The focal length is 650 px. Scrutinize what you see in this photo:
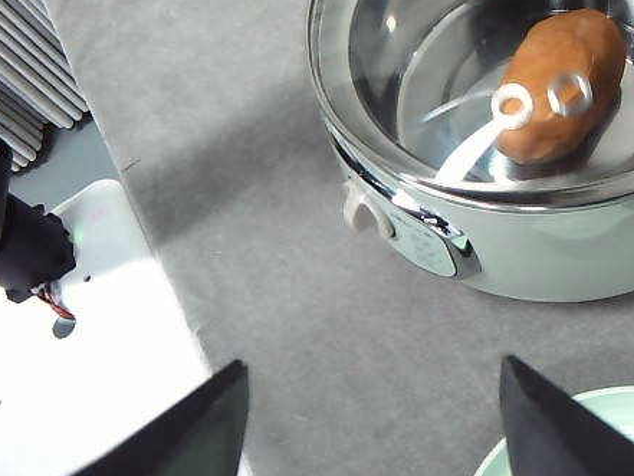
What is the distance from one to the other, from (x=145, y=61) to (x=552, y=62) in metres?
0.384

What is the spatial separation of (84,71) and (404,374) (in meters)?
0.416

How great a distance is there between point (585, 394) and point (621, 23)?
22.8 centimetres

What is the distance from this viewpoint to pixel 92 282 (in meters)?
0.509

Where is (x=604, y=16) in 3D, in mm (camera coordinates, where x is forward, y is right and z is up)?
(336, 154, 119)

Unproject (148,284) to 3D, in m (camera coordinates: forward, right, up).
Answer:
(0.490, -0.122, -0.033)

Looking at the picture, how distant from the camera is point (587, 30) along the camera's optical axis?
1.079ft

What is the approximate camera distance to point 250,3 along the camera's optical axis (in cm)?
57.4

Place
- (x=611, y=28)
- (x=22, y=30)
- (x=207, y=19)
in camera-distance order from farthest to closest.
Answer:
(x=22, y=30)
(x=207, y=19)
(x=611, y=28)

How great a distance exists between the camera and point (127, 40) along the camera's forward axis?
1.998 feet

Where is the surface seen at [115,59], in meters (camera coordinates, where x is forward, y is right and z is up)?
(0.604, -0.181, 0.161)

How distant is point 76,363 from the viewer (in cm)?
48.3

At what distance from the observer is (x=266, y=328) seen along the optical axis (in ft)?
1.443

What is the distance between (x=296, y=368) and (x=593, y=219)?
221 mm

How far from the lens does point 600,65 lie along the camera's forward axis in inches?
12.81

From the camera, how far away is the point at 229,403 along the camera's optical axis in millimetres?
110

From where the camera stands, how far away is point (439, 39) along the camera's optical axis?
0.426 m

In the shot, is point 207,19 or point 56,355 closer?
point 56,355

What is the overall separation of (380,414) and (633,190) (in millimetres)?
206

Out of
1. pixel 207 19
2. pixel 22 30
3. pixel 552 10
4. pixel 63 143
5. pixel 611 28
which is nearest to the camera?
pixel 611 28

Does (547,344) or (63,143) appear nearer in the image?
(547,344)

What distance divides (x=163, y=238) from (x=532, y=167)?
0.921ft

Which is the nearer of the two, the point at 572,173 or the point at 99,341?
the point at 572,173
